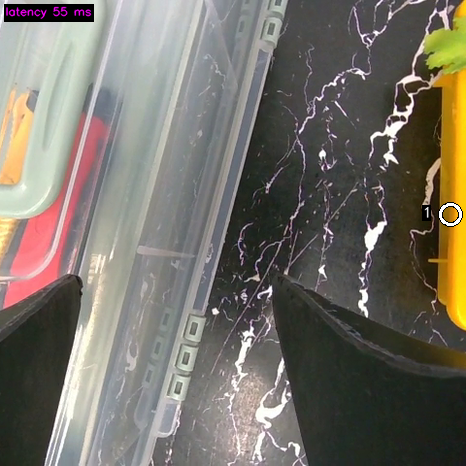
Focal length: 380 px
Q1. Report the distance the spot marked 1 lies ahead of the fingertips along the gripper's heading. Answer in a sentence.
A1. To be level with the spot marked 1, the gripper must still advance 107 millimetres.

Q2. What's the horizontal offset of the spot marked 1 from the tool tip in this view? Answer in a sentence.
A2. The side offset from the fingertips to the spot marked 1 works out to 199 millimetres to the right.

